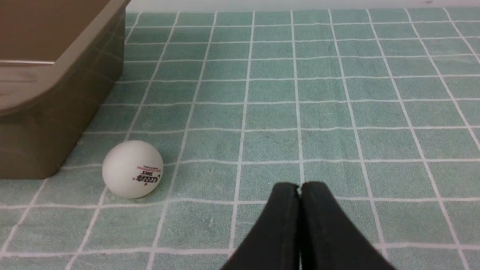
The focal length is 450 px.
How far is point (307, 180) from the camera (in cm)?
33.4
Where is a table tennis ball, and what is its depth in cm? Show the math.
Position in the image: (132, 169)
Endpoints: (102, 169), (163, 169)
Span in the image = 163 - 102 = 61 px
Physical span ≈ 4.0 cm
Depth = focal length · physical span / span in the image = 450 · 4.0 / 61 = 29.5 cm
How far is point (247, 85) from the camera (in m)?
0.44
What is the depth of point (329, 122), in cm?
39.0
